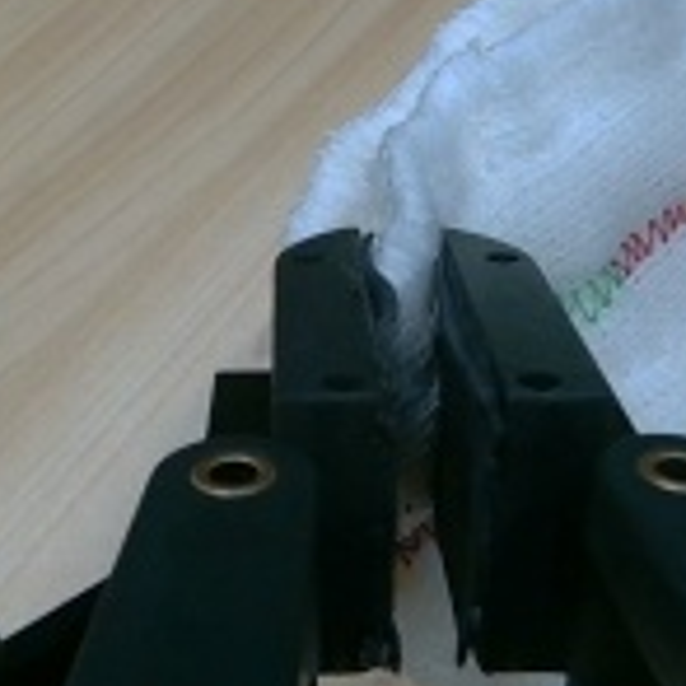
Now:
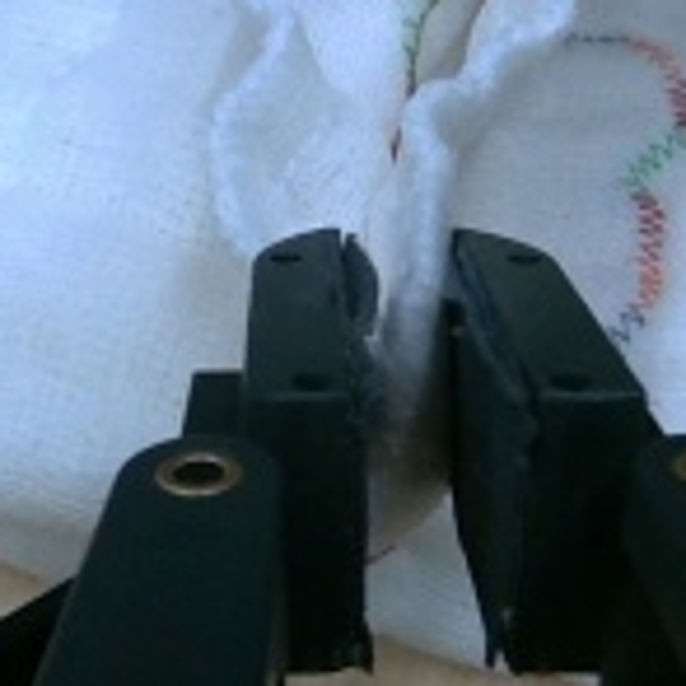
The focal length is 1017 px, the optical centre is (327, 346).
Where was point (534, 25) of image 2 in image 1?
moved
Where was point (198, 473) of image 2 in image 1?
on the gripper
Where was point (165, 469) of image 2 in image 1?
on the gripper
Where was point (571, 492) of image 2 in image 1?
on the gripper
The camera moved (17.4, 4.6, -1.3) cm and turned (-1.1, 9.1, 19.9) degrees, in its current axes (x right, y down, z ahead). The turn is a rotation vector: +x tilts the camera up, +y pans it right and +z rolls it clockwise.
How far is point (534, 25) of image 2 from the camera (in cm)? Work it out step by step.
Match in image 1: it moved, so can't triangulate
Depth ≈ 10.7 cm
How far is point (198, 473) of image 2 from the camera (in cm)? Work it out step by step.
Match in image 1: it moves with the camera, so can't triangulate
Depth ≈ 7.5 cm
